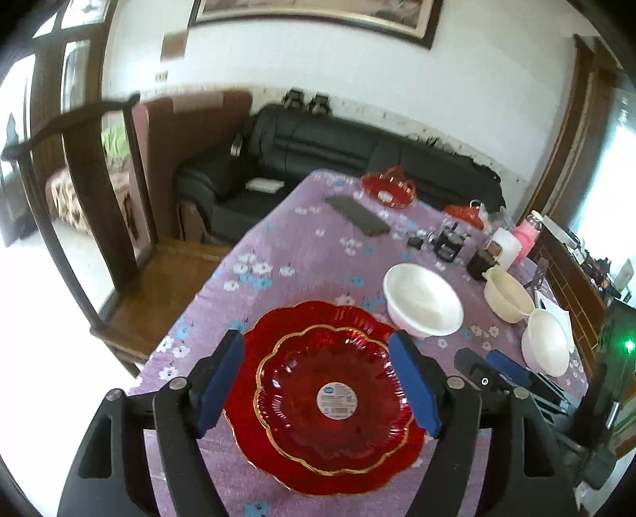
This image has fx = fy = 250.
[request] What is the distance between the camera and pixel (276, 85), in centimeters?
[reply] 139.3 centimeters from the camera.
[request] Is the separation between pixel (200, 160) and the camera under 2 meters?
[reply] yes
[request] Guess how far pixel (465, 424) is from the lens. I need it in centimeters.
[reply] It's roughly 5.5 centimeters from the lens.
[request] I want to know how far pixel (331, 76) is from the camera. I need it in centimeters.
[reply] It's about 129.9 centimeters away.
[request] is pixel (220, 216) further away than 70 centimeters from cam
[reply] yes
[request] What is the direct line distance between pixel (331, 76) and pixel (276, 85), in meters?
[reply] My estimate is 0.409 meters.
